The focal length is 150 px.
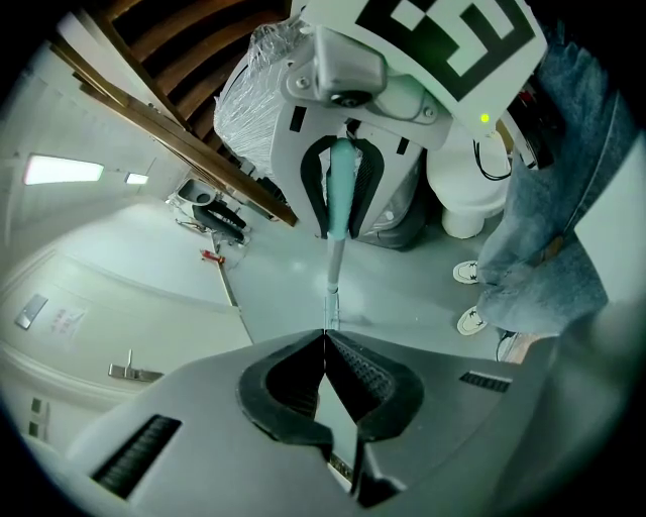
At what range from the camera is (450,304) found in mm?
706

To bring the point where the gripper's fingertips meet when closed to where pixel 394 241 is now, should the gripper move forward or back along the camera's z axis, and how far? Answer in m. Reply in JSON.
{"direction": "forward", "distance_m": 0.781}

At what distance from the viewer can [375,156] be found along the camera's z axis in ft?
0.309

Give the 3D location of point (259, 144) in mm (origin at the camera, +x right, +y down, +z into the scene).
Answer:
(-267, -475, 528)

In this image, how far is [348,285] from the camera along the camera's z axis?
113.1 cm

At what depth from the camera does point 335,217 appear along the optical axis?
12.8 centimetres

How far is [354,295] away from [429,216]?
0.781 m

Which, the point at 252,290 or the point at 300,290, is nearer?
the point at 300,290

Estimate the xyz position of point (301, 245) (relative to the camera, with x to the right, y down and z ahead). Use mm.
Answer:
(-241, -128, 1644)

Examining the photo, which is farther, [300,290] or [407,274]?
[300,290]

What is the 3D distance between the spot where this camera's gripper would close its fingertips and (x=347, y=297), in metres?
1.030

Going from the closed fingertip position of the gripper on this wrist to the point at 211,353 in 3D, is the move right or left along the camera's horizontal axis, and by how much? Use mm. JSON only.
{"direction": "left", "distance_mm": 997}

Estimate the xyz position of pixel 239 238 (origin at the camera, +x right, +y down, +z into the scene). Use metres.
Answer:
(-1.539, -0.347, 2.589)

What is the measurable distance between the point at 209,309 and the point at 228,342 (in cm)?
51.6

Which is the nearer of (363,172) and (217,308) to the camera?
(363,172)

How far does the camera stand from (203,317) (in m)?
1.342

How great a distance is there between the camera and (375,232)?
0.896 m

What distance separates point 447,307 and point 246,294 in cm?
216.4

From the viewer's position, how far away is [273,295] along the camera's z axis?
5.301 ft

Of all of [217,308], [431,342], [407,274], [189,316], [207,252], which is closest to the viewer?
[431,342]

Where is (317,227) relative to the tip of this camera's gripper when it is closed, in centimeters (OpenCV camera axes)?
(-1.3, -7.9, 1.9)

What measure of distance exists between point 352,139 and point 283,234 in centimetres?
194.4

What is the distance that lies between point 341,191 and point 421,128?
0.233 ft

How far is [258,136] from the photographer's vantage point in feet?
1.586

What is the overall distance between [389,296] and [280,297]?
1.080m

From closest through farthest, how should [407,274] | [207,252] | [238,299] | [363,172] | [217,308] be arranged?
[363,172]
[407,274]
[217,308]
[238,299]
[207,252]

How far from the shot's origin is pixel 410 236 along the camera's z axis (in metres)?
0.865
